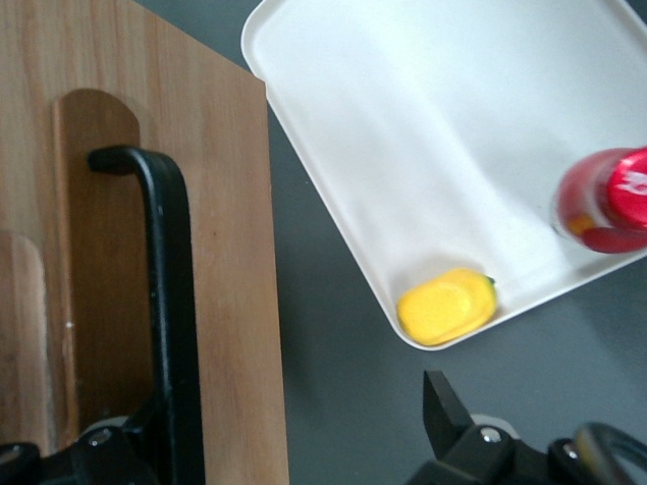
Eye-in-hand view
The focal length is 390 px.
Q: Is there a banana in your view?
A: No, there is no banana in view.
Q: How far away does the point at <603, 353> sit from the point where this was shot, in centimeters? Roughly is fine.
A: ~29 cm
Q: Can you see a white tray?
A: Yes, a white tray is in view.
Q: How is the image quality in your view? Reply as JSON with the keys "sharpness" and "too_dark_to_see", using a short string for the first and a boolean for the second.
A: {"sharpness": "slightly soft", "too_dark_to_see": false}
